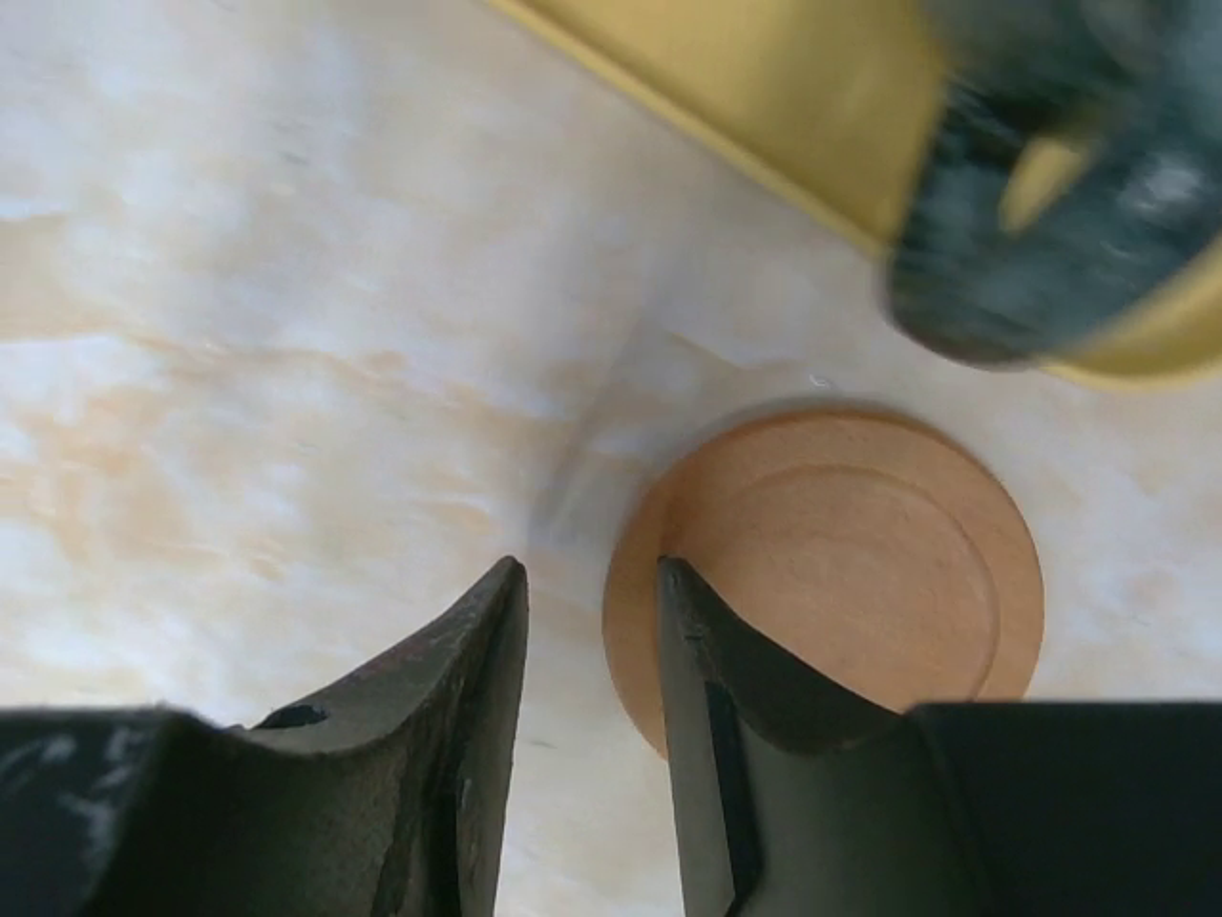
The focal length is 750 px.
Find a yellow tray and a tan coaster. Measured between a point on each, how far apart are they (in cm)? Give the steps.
Yellow tray: at (812, 94), depth ≈ 13.3 cm
Tan coaster: at (860, 539), depth ≈ 15.0 cm
Gap across the image ≈ 8.3 cm
Depth gap = 15.0 − 13.3 = 1.7 cm
Distance = √(gap across the image² + depth gap²) = √(8.3² + 1.7²) = 8.5 cm
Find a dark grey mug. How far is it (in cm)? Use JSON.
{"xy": [986, 295], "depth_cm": 7.6}
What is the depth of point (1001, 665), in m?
0.156
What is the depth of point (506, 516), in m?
0.157
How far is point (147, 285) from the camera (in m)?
0.150
